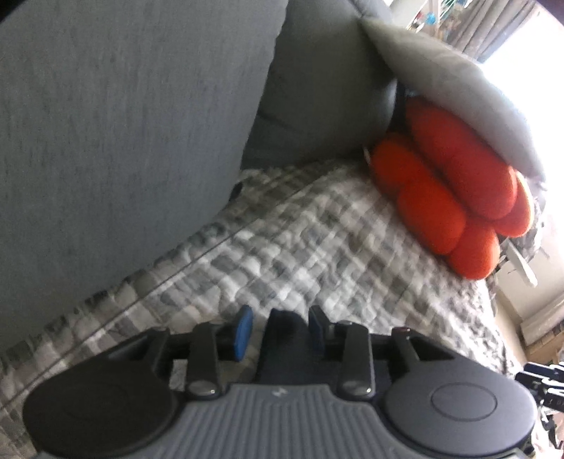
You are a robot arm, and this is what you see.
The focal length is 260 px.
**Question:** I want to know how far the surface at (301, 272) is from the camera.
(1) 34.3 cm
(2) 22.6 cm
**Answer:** (2)

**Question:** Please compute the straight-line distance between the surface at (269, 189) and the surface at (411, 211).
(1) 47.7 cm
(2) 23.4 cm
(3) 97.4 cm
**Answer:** (2)

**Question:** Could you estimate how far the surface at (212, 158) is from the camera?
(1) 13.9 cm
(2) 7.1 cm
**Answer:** (1)

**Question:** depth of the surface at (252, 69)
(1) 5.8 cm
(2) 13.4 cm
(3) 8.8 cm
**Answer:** (2)

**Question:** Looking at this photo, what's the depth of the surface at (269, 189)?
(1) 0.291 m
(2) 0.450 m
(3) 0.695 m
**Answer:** (1)

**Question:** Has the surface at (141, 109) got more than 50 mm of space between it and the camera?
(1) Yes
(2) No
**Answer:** (1)

